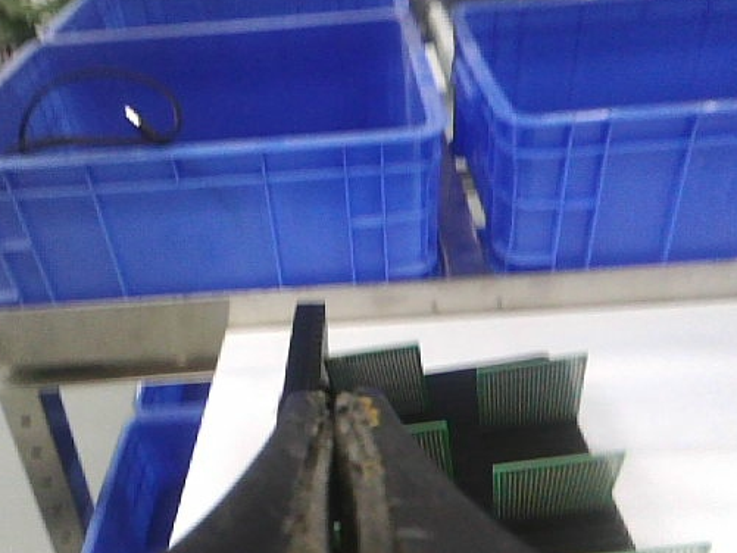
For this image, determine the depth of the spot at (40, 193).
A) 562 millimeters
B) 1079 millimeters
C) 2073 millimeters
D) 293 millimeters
A)
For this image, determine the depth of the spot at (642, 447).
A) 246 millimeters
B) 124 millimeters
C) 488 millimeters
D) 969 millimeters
C)
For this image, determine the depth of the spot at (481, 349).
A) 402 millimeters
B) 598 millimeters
B)
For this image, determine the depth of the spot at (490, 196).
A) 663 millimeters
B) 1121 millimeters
A)
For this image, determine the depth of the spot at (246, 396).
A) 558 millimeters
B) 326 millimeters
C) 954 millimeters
A)
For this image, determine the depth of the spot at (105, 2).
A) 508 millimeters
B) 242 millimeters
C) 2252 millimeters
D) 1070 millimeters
D)
